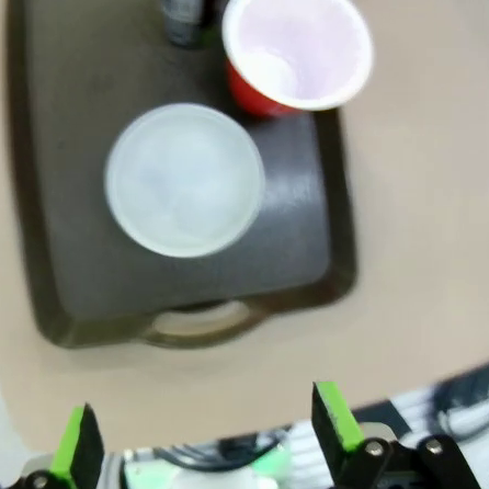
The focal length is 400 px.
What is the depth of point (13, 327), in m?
0.345
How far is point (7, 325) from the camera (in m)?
0.344
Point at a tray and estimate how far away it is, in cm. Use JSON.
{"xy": [94, 63], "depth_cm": 32.1}
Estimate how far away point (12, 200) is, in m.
0.311
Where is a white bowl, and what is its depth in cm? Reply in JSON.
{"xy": [184, 170], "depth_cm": 32.6}
